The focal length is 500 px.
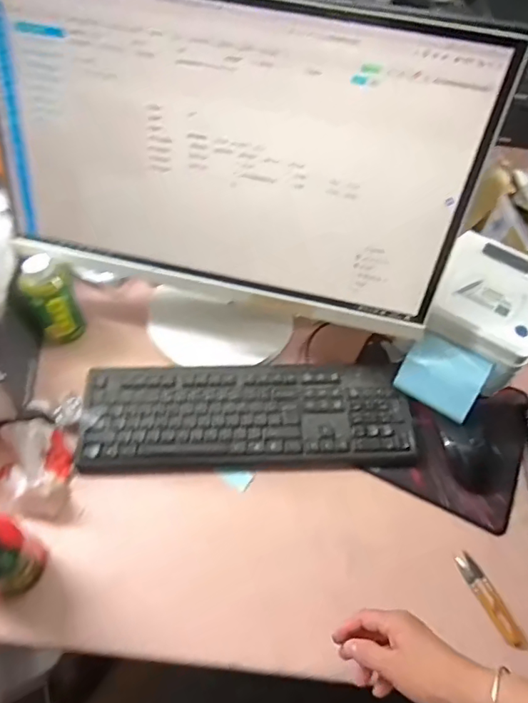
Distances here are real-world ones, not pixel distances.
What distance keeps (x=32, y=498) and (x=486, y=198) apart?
0.623 meters

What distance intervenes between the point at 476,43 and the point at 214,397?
491mm

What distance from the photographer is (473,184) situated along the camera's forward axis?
1.754ft

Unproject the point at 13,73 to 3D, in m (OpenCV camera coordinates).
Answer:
(-0.286, -0.317, 0.572)

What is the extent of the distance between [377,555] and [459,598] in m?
0.103

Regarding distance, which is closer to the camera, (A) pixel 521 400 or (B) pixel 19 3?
(B) pixel 19 3

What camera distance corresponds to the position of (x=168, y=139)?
1.890 ft

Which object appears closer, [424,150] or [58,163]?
[424,150]

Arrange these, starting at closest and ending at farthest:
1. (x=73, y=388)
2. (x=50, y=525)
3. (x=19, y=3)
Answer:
(x=19, y=3) → (x=50, y=525) → (x=73, y=388)

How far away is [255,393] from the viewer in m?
0.690

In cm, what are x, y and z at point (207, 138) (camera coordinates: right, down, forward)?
(-6.4, -24.2, 56.9)

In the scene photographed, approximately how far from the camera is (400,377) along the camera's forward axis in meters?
0.686

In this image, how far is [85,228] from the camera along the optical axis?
68.8 centimetres

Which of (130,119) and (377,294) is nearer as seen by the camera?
(130,119)

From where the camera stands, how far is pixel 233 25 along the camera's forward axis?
1.619ft

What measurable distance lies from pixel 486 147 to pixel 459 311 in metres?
0.224

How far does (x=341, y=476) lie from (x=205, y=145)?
0.430 metres

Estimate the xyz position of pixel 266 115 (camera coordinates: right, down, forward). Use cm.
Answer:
(0.3, -25.3, 53.8)

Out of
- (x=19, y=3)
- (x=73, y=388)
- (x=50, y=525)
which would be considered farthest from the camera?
(x=73, y=388)

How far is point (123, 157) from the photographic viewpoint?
618 millimetres

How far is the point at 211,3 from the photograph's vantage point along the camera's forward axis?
489mm

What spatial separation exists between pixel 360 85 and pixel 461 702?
0.569 meters

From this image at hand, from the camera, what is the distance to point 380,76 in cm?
49.1
